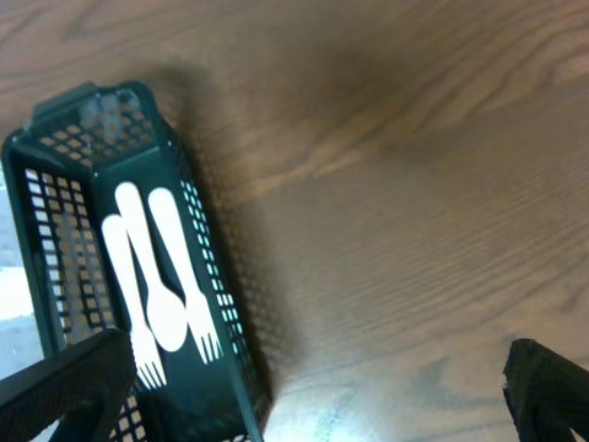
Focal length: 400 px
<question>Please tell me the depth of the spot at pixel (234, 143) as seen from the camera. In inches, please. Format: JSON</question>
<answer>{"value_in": 15}</answer>
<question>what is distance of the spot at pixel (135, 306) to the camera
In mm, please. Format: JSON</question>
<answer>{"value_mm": 358}</answer>
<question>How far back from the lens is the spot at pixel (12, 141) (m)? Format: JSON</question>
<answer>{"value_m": 0.32}</answer>
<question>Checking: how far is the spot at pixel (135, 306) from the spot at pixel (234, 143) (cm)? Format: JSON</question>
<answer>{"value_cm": 17}</answer>
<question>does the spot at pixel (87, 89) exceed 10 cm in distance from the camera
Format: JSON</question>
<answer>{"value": true}</answer>
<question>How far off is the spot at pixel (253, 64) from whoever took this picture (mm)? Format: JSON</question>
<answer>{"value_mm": 386}</answer>
